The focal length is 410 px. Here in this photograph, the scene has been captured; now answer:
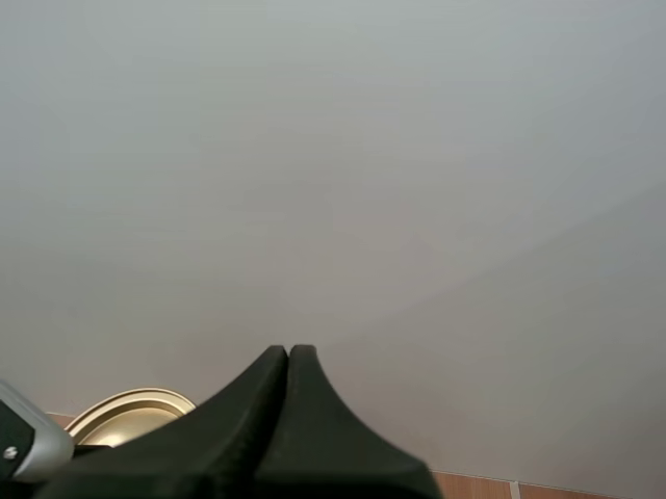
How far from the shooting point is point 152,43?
322 millimetres

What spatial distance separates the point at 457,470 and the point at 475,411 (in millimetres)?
147

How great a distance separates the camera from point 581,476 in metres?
0.556

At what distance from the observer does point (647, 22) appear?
0.877 ft

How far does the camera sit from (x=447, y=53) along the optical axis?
0.294 meters

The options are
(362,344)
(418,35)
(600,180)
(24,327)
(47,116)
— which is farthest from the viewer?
(24,327)

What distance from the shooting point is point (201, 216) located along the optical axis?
1.355 ft

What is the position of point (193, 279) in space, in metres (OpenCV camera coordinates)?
(-0.165, 0.031, 0.467)

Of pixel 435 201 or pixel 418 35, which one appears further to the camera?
pixel 435 201

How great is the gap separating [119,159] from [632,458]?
702 mm

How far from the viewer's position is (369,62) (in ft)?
1.002

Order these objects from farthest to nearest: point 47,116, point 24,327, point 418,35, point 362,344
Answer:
point 24,327, point 362,344, point 47,116, point 418,35

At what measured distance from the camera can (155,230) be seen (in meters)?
0.434

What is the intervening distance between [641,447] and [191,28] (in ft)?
2.209

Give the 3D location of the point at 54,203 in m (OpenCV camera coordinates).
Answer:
(-0.306, -0.054, 0.436)

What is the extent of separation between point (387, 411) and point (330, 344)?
142 millimetres

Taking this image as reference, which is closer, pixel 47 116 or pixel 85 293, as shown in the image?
pixel 47 116

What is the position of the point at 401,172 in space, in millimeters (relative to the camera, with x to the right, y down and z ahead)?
(56, -70, 351)

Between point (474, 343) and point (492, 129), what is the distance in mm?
242

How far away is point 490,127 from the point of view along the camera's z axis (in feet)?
1.044

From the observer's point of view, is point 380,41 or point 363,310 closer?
point 380,41

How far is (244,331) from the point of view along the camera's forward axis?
0.506 metres

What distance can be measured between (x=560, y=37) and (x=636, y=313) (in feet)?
0.907
